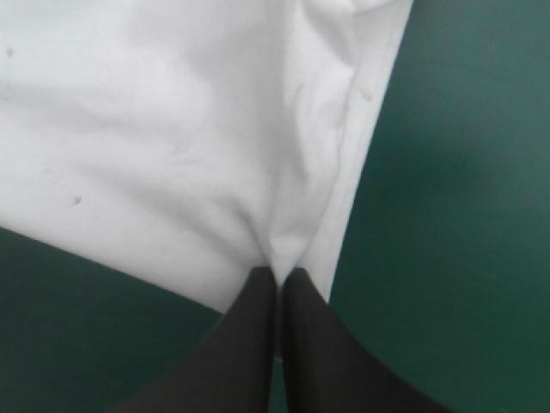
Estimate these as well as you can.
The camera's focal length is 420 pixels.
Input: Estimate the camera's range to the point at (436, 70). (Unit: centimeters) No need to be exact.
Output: Estimated at 13 cm.
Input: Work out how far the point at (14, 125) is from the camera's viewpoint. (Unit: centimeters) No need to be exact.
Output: Approximately 14 cm.
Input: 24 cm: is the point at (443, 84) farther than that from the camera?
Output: No.
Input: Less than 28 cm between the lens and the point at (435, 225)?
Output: Yes.
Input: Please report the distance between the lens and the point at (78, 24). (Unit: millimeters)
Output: Depth: 131 mm.
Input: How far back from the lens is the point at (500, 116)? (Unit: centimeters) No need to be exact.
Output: Looks like 13 cm.
